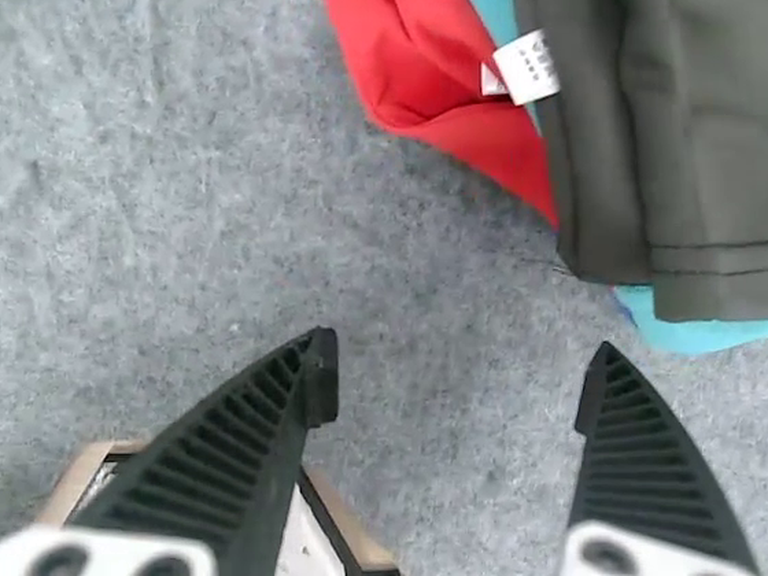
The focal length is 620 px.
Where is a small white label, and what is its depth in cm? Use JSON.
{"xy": [524, 61], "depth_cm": 14.6}
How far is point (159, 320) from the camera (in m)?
0.222
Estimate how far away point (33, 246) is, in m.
0.213
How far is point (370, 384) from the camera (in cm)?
23.7
